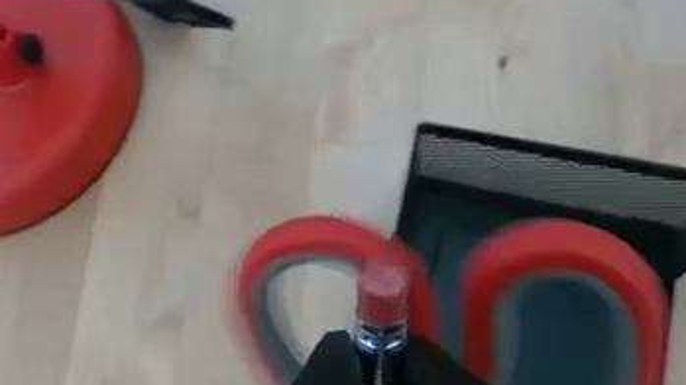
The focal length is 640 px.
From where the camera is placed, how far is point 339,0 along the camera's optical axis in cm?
30.7

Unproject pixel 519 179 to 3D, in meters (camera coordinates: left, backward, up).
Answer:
(-0.064, -0.235, 0.004)

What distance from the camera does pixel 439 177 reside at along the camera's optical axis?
0.844 feet

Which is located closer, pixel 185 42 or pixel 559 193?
pixel 559 193

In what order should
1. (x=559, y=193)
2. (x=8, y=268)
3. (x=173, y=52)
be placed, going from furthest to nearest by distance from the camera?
(x=173, y=52) > (x=8, y=268) > (x=559, y=193)

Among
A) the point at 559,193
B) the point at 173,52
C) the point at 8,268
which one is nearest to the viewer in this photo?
the point at 559,193

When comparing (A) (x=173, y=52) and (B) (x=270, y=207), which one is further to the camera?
(A) (x=173, y=52)

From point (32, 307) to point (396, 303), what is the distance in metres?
0.220

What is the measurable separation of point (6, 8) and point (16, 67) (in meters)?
0.038

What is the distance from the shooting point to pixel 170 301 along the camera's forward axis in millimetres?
257

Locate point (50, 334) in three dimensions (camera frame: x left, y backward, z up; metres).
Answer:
(0.122, -0.256, -0.059)

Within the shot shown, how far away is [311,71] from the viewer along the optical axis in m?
0.294

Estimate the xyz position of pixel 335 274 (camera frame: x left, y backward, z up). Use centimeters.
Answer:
(0.3, -25.6, -3.3)

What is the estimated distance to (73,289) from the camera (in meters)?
0.262

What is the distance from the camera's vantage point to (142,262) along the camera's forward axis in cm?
26.5

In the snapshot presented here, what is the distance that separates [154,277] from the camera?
0.262 metres

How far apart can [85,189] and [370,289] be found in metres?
0.221

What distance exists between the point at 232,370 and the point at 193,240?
58 mm

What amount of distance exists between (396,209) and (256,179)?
61mm

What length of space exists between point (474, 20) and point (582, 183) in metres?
0.105

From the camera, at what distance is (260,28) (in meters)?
0.305

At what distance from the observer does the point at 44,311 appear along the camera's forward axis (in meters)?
0.260
